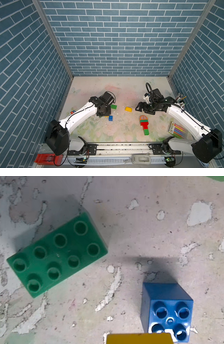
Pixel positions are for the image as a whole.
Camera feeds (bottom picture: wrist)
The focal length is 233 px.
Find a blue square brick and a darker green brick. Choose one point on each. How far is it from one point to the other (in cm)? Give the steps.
Blue square brick: at (167, 312), depth ≈ 16.2 cm
Darker green brick: at (57, 254), depth ≈ 16.4 cm
Offset in the image plane ≈ 8.5 cm
Depth offset = 16.4 − 16.2 = 0.2 cm
Straight-line distance = √(offset in the image plane² + depth offset²) = √(8.5² + 0.2²) = 8.5 cm
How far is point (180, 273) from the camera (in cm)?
19.9
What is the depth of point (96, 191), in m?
0.174
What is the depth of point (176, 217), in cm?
18.7
